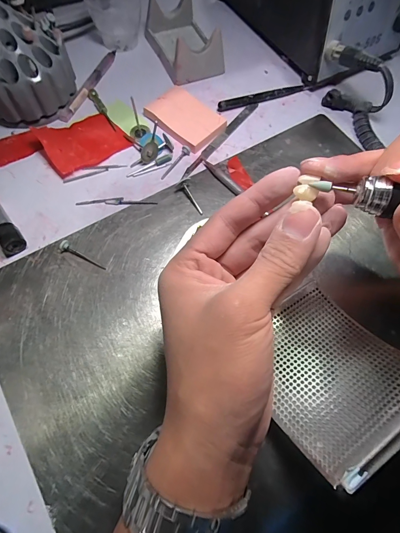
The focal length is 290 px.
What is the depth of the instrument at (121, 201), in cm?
27.3
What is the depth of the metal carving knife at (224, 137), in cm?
31.0
